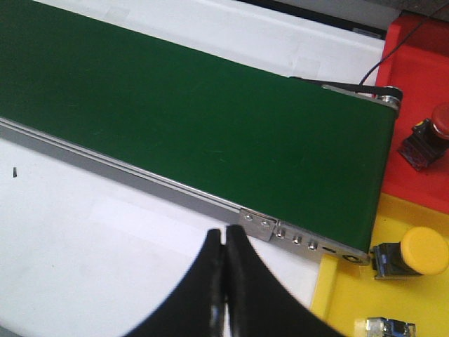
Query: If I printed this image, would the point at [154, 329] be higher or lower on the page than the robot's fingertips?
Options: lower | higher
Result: lower
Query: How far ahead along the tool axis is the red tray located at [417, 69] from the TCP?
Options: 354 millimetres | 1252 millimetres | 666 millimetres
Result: 354 millimetres
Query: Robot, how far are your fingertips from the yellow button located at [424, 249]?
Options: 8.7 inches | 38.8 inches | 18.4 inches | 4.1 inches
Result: 8.7 inches
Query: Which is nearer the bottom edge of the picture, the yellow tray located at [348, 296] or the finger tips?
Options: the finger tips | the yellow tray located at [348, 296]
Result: the yellow tray located at [348, 296]
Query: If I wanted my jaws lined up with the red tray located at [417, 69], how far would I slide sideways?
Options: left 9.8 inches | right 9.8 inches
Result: right 9.8 inches
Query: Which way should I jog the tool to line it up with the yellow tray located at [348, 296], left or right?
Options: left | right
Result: right
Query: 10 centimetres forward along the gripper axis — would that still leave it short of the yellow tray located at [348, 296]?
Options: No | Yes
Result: Yes
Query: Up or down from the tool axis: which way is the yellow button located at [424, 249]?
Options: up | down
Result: down
